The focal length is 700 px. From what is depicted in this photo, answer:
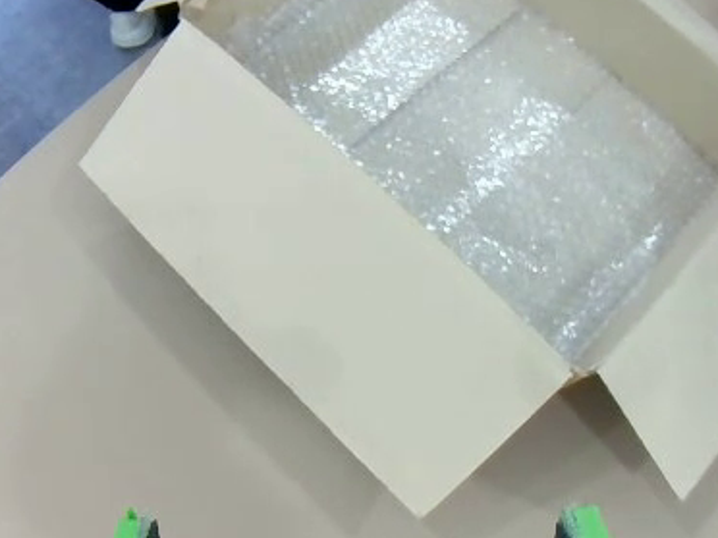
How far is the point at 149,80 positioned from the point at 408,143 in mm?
195

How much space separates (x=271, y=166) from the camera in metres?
0.424

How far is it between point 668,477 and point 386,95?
0.334 meters

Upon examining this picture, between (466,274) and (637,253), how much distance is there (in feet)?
0.596

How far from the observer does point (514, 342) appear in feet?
1.261

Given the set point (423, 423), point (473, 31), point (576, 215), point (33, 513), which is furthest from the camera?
point (473, 31)

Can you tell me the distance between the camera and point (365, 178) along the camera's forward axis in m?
0.409

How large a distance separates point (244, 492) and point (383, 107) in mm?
297

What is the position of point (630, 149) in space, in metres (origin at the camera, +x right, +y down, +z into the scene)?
(0.217, -0.099, 0.529)

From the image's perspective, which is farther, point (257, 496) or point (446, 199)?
point (446, 199)

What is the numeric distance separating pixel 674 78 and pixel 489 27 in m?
0.157

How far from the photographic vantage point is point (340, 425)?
1.338 ft

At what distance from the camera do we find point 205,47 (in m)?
0.443

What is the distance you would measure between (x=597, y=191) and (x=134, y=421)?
1.251 ft

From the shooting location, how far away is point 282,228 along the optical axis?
16.57 inches

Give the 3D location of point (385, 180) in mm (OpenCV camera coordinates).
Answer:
(19, -65, 512)

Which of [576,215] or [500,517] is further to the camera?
[576,215]

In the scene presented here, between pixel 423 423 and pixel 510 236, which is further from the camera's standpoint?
pixel 510 236

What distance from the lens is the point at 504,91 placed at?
21.30 inches

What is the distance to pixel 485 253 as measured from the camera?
1.626ft

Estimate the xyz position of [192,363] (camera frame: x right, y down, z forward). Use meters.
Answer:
(-0.117, 0.065, 0.476)

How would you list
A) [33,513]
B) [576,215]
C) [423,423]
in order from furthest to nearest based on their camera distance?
[576,215], [33,513], [423,423]

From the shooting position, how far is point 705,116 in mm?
498
